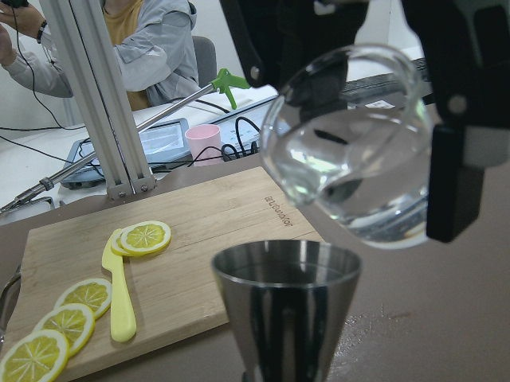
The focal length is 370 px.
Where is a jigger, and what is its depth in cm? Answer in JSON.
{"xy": [288, 290], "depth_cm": 9.4}
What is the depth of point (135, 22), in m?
1.113
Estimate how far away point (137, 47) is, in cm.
104.9
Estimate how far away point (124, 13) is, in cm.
110.6
